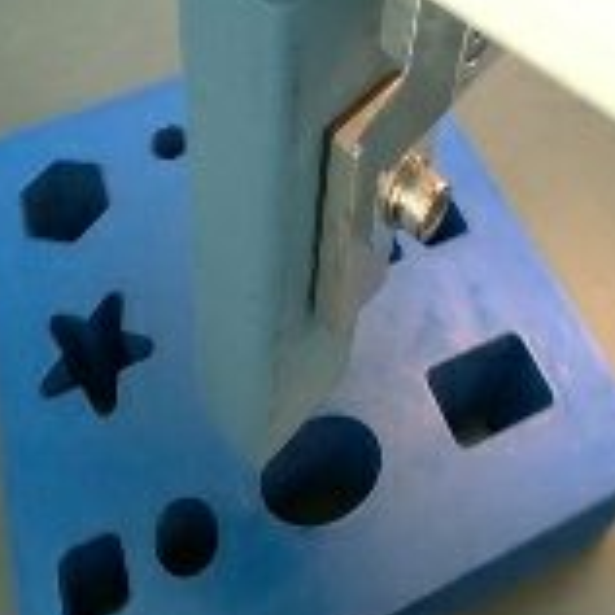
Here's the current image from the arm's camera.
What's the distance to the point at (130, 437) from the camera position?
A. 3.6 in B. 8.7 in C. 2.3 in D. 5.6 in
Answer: B.
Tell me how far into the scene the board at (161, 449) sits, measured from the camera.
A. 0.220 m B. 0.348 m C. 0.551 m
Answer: A.
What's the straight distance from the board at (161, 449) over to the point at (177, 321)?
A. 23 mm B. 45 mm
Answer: B.
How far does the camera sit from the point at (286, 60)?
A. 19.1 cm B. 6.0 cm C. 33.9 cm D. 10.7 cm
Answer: D.
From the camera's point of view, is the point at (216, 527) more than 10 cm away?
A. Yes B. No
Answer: A.
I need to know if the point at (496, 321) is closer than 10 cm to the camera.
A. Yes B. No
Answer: B.
